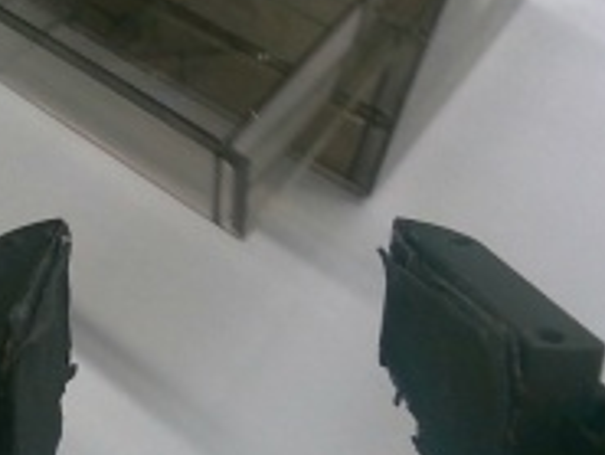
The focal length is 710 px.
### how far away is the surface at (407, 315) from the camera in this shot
0.096 m

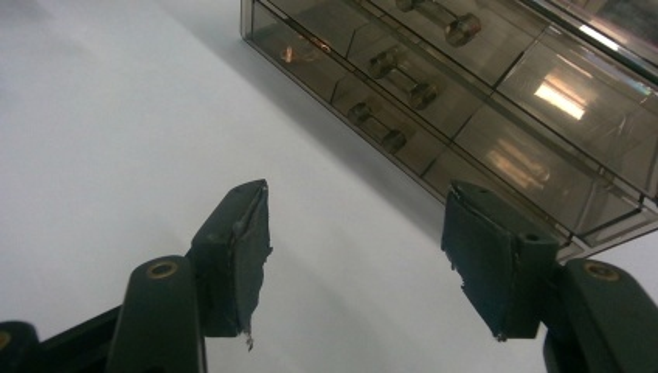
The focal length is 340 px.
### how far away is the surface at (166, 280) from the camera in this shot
0.063 m

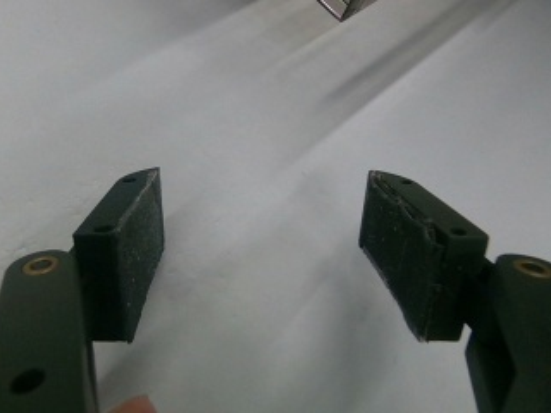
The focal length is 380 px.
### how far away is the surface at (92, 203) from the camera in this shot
0.110 m

